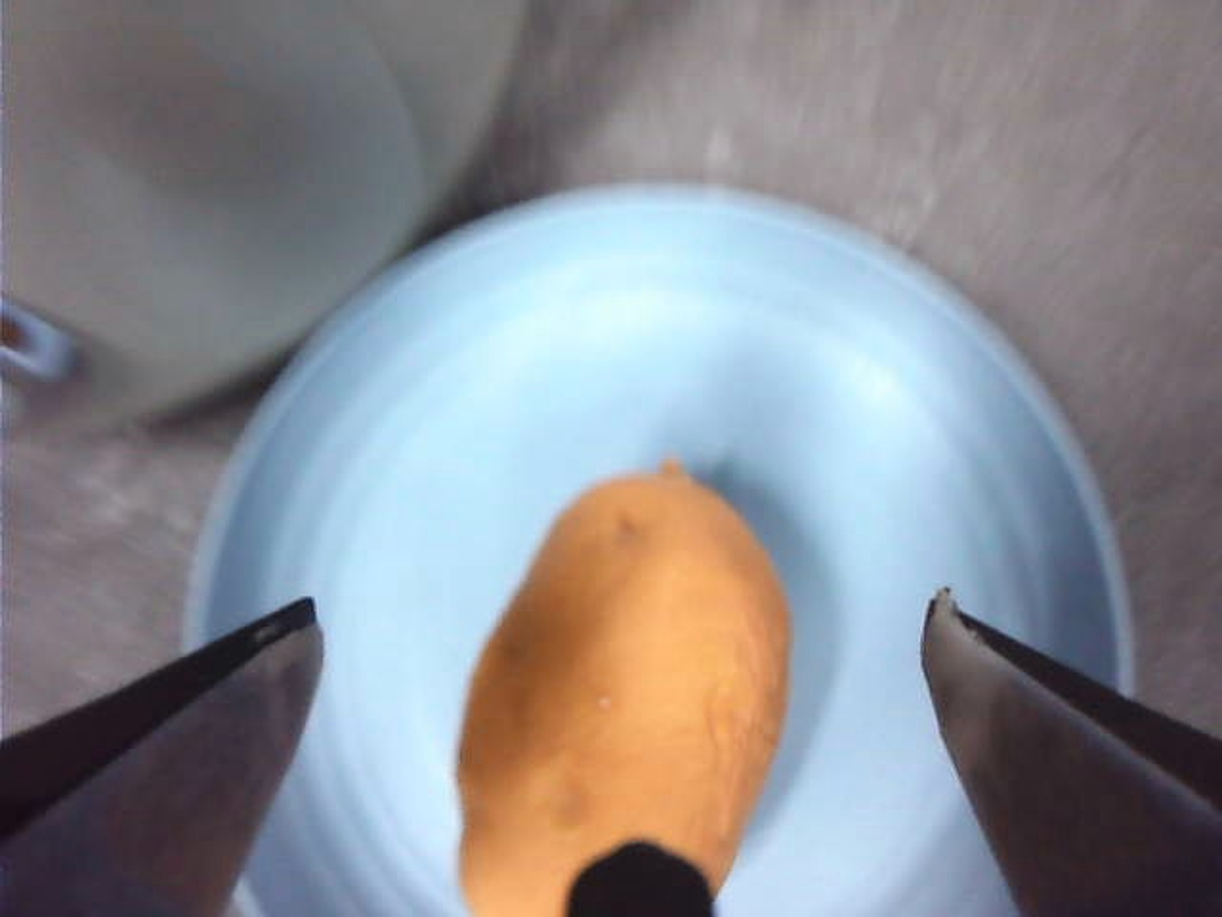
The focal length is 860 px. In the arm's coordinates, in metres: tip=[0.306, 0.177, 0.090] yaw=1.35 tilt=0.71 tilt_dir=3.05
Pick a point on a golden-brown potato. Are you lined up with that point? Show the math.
Golden-brown potato: pixel (632, 694)
Going straight down, the gripper lands at: (634, 636)
Error right in the picture ≈ -0.001 m
Error up in the picture ≈ -0.010 m
Picture right, in the arm's axes = (cos(yaw), sin(yaw)) = (cos(1.35), sin(1.35)) = (0.219, 0.976)
Picture up, in the arm's axes = (-sin(yaw), cos(yaw)) = (-0.976, 0.219)
Move = error right × picture right + error up × picture up = -0.001 × (0.219, 0.976) + (-0.010) × (-0.976, 0.219) = (0.010, -0.003) m
Target = tip + move = (0.306, 0.177) + (0.010, -0.003) = (0.316, 0.174) m
Distance to move = √(0.010² + (-0.003)²) = 0.010 m
Lined up (within 0.02 m)? 0.010 < 0.02, so yes
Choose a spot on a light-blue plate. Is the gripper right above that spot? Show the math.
Light-blue plate: pixel (898, 423)
Going straight down, the gripper lands at: (634, 636)
Error right in the picture ≈ 0.058 m
Error up in the picture ≈ 0.056 m
Picture right, in the arm's axes = (cos(yaw), sin(yaw)) = (cos(1.35), sin(1.35)) = (0.219, 0.976)
Picture up, in the arm's axes = (-sin(yaw), cos(yaw)) = (-0.976, 0.219)
Move = error right × picture right + error up × picture up = 0.058 × (0.219, 0.976) + 0.056 × (-0.976, 0.219) = (-0.042, 0.069) m
Target = tip + move = (0.306, 0.177) + (-0.042, 0.069) = (0.264, 0.246) m
Distance to move = √((-0.042)² + 0.069²) = 0.081 m
Lined up (within 0.02 m)? 0.081 ≥ 0.02, so no
